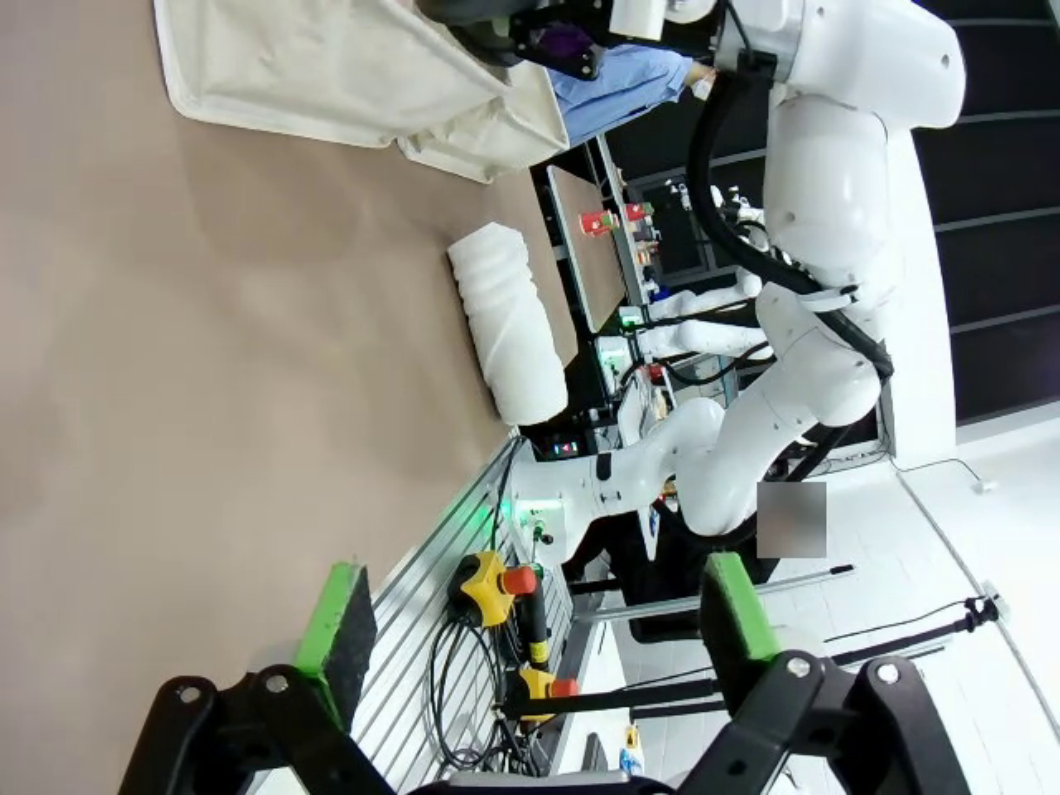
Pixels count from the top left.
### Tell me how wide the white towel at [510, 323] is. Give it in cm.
8.0cm

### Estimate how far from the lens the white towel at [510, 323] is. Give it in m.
0.607m

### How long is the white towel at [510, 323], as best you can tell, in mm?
209mm

